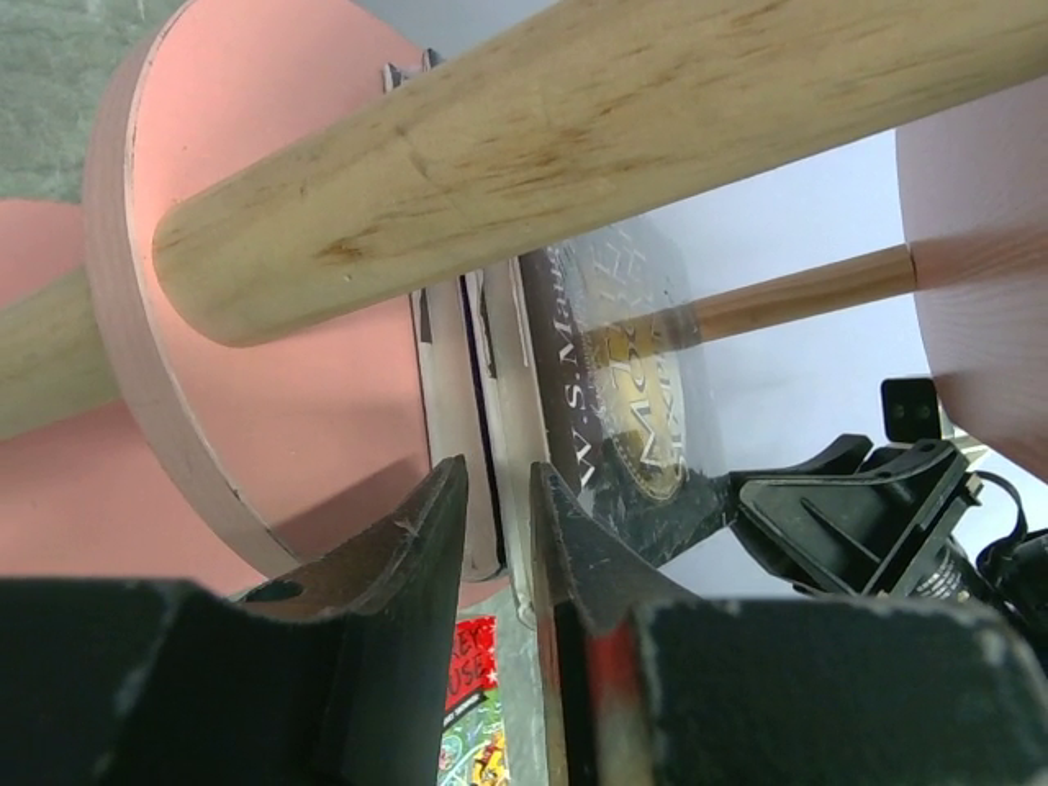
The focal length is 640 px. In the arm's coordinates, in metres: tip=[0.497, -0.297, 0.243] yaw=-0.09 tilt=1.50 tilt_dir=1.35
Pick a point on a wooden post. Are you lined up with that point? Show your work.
Wooden post: at (573, 131)
Where the gripper would land if it went straight down: (53, 577)
Offset right in the image: about -0.068 m, ignoring height (the point only appears right of the landing spot because of the viewpoint)
Offset up in the image: about 0.006 m
Image right, in the arm's axes = (cos(yaw), sin(yaw)) = (cos(-0.09), sin(-0.09)) = (0.996, -0.090)
Image up, in the arm's axes = (-sin(yaw), cos(yaw)) = (0.090, 0.996)
Move = offset right * image right + offset up * image up = -0.068 * (0.996, -0.090) + 0.006 * (0.090, 0.996) = (-0.067, 0.012) m
New position = tip + move = (0.497, -0.297) + (-0.067, 0.012) = (0.430, -0.285) m
Length of the move = sqrt((-0.067)^2 + 0.012^2) = 0.068 m
Lined up (within 0.02 m)? 0.068 >= 0.02, so no
